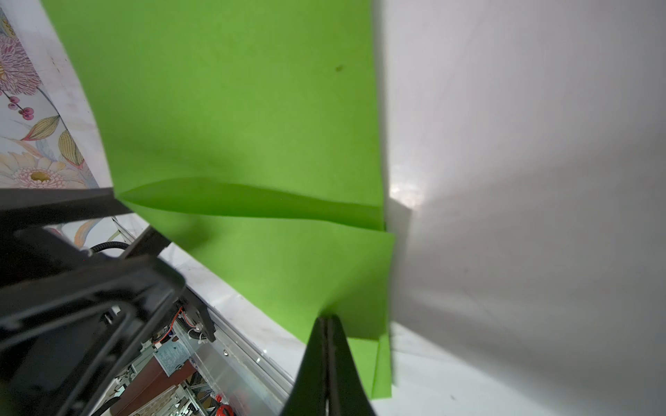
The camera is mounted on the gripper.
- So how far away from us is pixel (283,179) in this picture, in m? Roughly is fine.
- The depth is 0.07 metres.
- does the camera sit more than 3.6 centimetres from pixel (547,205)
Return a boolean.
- true
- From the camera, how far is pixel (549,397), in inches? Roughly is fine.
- Roughly 3 inches from the viewpoint.
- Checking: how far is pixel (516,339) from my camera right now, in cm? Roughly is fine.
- The camera is 7 centimetres from pixel (516,339).
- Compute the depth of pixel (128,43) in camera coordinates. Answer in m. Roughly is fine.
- About 0.07 metres.
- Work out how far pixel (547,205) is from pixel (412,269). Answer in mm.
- About 41 millimetres apart.
